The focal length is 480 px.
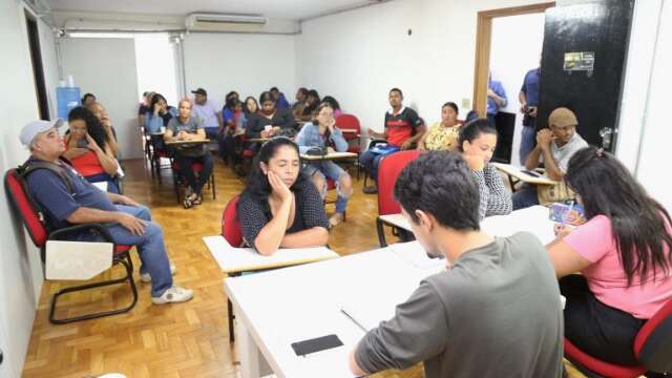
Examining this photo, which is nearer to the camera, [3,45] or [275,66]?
[3,45]

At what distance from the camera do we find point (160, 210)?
5492 millimetres

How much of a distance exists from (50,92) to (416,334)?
671 cm

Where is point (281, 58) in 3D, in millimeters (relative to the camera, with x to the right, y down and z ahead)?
(-1145, -2768, 10078)

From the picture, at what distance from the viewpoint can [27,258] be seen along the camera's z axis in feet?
9.70

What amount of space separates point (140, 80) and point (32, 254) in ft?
23.0

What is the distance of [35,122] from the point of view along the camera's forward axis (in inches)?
113

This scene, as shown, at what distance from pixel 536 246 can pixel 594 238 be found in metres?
0.60

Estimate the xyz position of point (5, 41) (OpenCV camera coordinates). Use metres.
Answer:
(-2.19, -0.98, 3.15)

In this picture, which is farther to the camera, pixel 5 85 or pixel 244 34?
pixel 244 34

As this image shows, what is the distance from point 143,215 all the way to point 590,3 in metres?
3.91

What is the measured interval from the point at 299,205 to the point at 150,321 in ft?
4.43

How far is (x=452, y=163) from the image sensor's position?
1.14 meters

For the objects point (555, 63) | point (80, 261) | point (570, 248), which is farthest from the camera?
point (555, 63)

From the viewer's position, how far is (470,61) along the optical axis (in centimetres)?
553

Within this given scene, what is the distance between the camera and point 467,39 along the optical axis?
5551 mm

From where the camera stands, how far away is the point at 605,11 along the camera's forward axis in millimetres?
3797

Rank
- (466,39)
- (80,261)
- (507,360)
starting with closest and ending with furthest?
(507,360)
(80,261)
(466,39)

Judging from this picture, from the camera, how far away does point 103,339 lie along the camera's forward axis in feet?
9.20

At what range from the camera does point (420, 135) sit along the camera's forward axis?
627 cm

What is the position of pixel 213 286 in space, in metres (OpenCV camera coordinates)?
(-0.90, 0.71, 3.49)

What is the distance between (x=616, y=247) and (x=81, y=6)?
859 centimetres

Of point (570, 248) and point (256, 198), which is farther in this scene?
point (256, 198)
